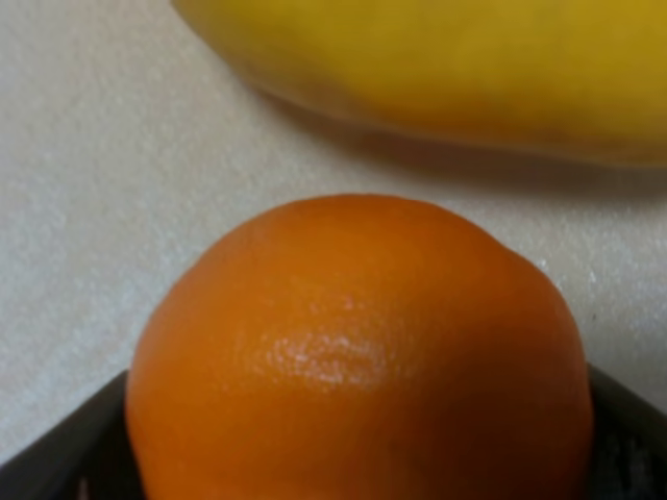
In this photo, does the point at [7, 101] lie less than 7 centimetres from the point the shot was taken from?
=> Nope
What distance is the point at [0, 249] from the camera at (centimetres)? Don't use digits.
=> Twelve centimetres
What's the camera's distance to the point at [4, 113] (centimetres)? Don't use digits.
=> Twelve centimetres
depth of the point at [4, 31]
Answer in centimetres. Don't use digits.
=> Eleven centimetres
